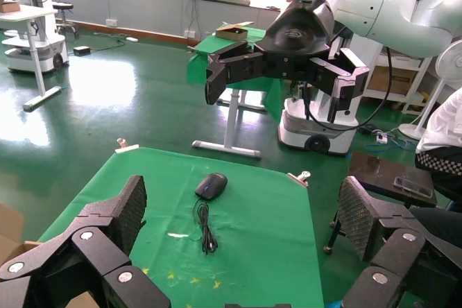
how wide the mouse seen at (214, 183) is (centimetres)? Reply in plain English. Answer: The estimated width of the mouse seen at (214, 183) is 5.7 centimetres.
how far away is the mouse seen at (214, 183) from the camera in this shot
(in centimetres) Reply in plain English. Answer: The mouse seen at (214, 183) is at a depth of 76.7 centimetres.
